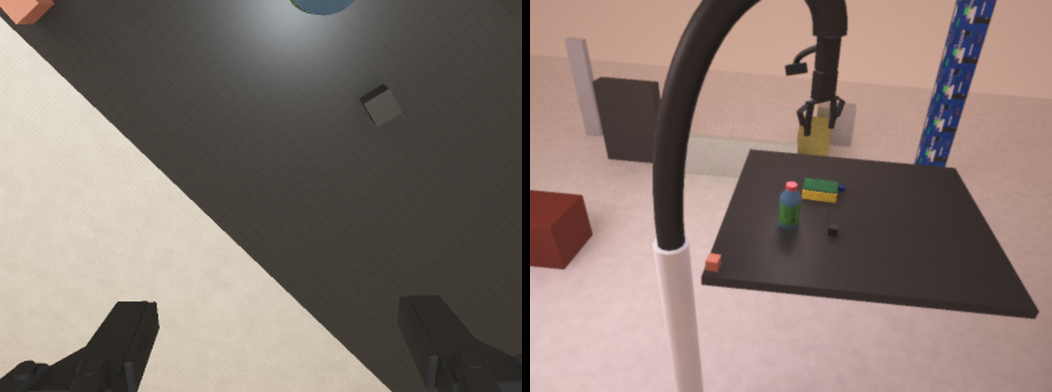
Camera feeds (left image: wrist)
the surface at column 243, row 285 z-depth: 1524 millimetres
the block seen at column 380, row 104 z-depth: 407 millimetres
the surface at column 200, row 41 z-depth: 416 millimetres
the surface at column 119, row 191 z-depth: 1399 millimetres
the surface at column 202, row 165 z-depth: 468 millimetres
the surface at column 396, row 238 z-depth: 494 millimetres
